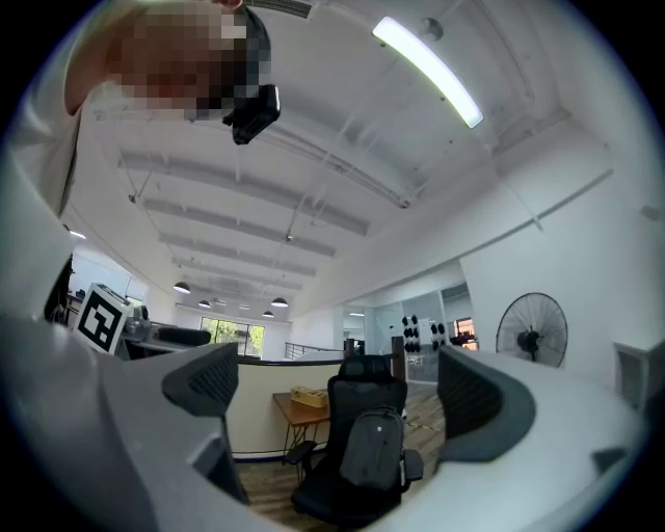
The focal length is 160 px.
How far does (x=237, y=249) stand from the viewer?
4.510 m

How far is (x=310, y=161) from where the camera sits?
6.290 ft

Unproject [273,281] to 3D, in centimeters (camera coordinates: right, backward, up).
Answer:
(-249.3, -622.0, -52.3)

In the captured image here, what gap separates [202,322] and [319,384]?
7143mm

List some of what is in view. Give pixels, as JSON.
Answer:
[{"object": "backpack", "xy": [376, 451]}]

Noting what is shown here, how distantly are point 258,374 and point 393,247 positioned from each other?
274.1 centimetres

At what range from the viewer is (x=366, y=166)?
6.287ft

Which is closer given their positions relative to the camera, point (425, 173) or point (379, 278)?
point (425, 173)

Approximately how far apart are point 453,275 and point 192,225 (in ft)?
21.912

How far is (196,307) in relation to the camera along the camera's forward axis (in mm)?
5719

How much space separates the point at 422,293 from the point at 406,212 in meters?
2.381

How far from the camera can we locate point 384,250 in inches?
116.34

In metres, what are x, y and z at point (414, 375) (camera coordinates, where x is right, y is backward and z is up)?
(2.201, -3.572, -2.963)

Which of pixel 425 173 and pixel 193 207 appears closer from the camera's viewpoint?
pixel 425 173

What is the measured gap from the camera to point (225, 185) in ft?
7.442

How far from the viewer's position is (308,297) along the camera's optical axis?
5.884 m

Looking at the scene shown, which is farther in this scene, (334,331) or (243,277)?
(243,277)

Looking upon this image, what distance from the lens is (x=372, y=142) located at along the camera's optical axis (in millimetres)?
1622
